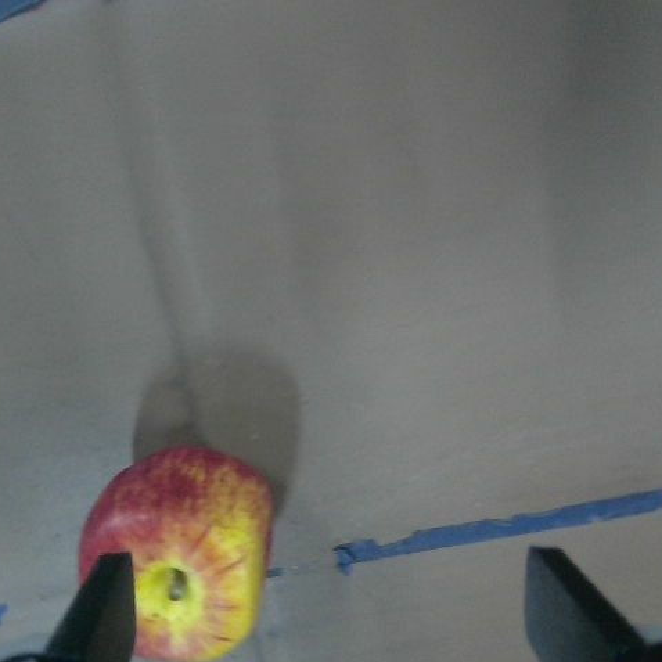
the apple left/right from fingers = left: 0.042 m
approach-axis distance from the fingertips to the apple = 0.053 m
